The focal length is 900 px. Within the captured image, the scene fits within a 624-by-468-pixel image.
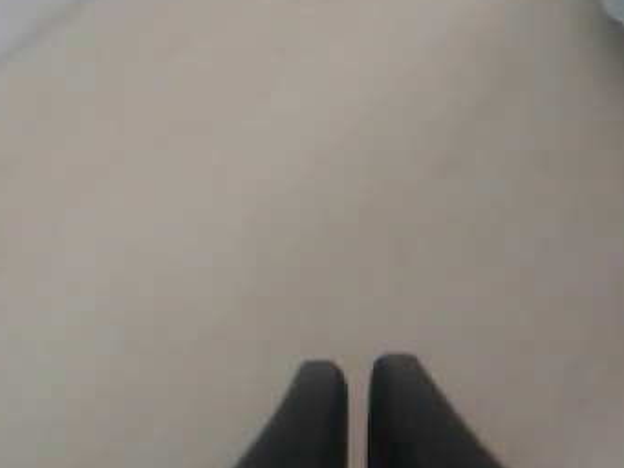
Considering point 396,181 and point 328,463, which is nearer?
point 328,463

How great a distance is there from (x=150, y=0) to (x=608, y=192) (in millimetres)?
243

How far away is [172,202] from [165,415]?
0.318 feet

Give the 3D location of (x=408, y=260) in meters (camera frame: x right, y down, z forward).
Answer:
(0.041, 0.011, 0.378)

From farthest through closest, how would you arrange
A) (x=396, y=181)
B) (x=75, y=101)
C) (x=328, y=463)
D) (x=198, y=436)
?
1. (x=75, y=101)
2. (x=396, y=181)
3. (x=198, y=436)
4. (x=328, y=463)

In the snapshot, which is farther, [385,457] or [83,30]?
[83,30]

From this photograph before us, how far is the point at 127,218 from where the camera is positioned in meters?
0.406

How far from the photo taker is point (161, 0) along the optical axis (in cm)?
45.6

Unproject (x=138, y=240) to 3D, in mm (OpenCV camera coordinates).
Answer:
(-76, 3, 401)

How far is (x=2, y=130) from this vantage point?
43.6 centimetres

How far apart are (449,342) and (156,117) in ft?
0.574

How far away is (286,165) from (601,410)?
0.557ft

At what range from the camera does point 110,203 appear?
1.348 ft

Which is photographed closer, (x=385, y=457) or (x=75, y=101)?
(x=385, y=457)

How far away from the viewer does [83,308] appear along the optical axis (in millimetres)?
391

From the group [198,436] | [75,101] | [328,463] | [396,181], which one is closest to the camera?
[328,463]

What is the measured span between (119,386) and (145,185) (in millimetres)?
94

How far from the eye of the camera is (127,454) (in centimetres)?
35.9

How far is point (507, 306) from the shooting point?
1.196 ft

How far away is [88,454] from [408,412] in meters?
0.288

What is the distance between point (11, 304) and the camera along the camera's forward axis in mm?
397

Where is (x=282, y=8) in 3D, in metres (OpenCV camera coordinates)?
(-0.014, -0.111, 0.443)

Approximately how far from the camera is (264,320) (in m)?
0.376
